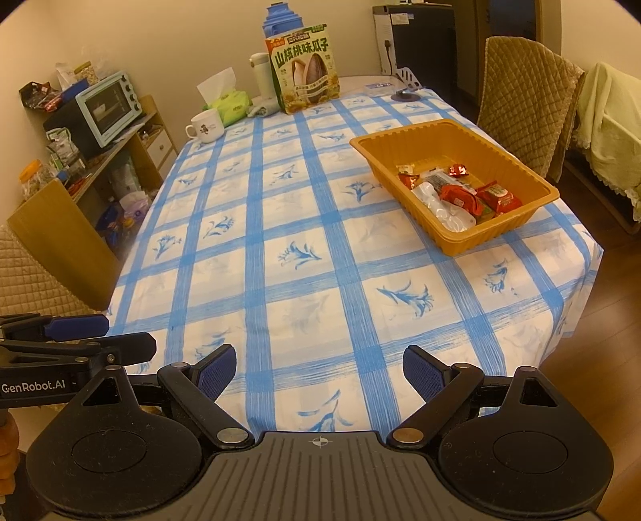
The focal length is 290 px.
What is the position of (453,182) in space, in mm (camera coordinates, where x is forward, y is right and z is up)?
(403, 202, 143)

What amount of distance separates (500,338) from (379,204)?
260 millimetres

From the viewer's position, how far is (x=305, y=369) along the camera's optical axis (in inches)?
11.72

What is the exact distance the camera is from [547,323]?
0.267 metres

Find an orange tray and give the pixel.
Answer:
[517,225]

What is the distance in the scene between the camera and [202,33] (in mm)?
1014

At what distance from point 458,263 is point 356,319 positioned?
14.6cm

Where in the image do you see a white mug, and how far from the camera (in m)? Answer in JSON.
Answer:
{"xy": [206, 126], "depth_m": 0.724}

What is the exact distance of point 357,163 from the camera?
0.523 m

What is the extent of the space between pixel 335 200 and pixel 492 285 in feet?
0.872

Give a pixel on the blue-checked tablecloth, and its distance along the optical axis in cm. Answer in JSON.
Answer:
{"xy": [280, 225], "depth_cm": 45.0}

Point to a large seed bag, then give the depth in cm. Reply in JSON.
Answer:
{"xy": [306, 72], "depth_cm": 70.0}

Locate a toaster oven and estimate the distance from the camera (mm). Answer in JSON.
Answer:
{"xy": [108, 106], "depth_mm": 994}

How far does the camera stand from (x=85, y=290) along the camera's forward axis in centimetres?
97.6

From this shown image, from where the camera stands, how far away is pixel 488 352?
0.266 m

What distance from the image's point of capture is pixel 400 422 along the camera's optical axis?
9.70 inches

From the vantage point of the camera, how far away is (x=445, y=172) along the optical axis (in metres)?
0.427

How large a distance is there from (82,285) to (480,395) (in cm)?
134.1

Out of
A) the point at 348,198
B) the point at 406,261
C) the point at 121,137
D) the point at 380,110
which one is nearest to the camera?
the point at 406,261

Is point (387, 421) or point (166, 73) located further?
point (166, 73)

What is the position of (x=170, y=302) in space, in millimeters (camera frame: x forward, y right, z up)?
(396, -215, -36)

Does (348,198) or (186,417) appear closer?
(186,417)
